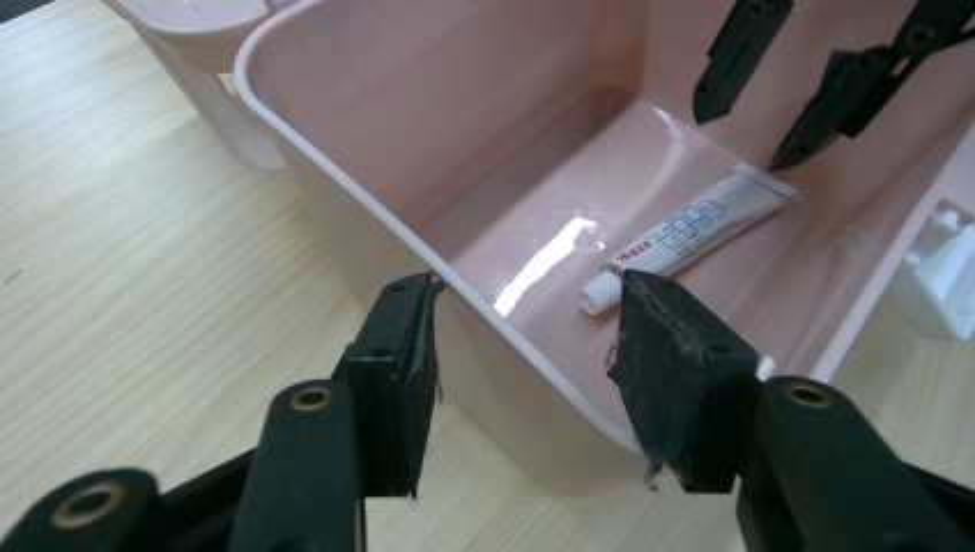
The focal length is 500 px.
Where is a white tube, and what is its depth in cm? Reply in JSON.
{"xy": [750, 194], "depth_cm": 24.8}
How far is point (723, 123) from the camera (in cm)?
26.5
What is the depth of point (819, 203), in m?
0.250
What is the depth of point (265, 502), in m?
0.051
